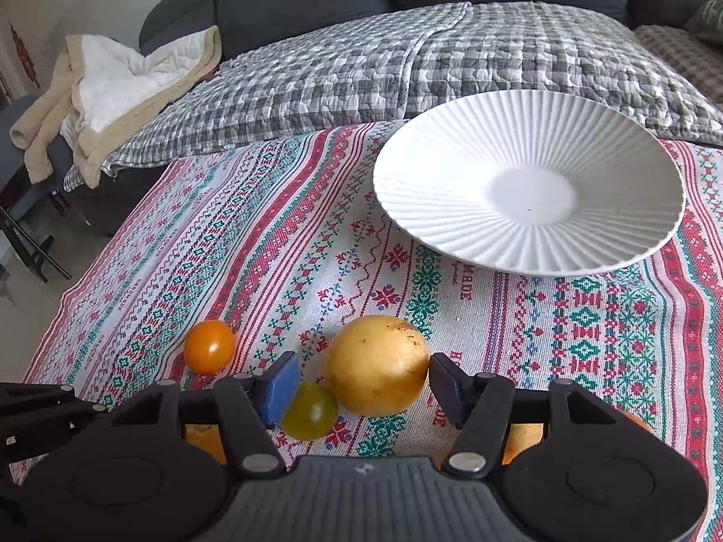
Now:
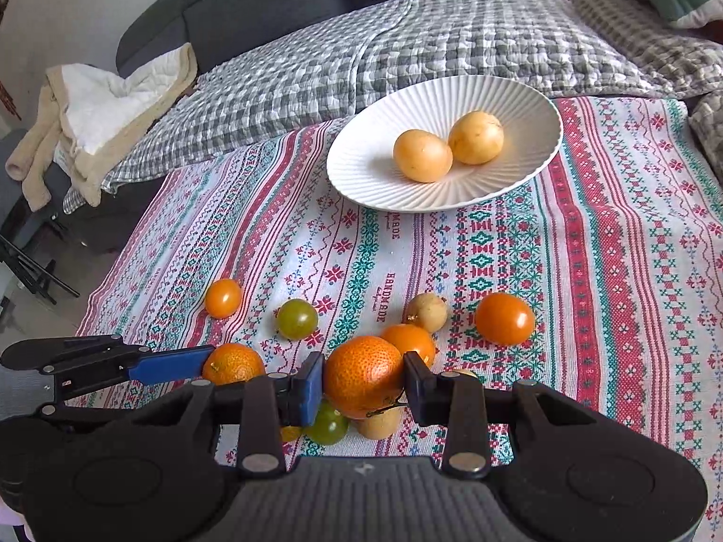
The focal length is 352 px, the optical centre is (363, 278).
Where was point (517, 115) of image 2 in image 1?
[617, 151]
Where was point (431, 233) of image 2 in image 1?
[517, 299]
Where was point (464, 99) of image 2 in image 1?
[548, 120]
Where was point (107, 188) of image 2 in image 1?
[107, 170]
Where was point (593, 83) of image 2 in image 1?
[689, 127]
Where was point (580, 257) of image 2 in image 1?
[696, 356]
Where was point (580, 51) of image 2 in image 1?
[673, 87]
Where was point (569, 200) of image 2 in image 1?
[679, 273]
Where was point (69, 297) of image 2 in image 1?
[60, 278]
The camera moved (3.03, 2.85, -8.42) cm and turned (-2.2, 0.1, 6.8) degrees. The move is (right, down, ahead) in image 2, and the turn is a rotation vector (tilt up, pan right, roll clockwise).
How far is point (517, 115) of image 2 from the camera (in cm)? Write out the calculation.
In image 1: (617, 151)
Lens distortion: too large to triangulate
Estimated depth ≈ 26.9 cm
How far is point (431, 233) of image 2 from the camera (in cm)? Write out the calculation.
In image 1: (517, 299)
Lens distortion: too large to triangulate
Estimated depth ≈ 25.4 cm
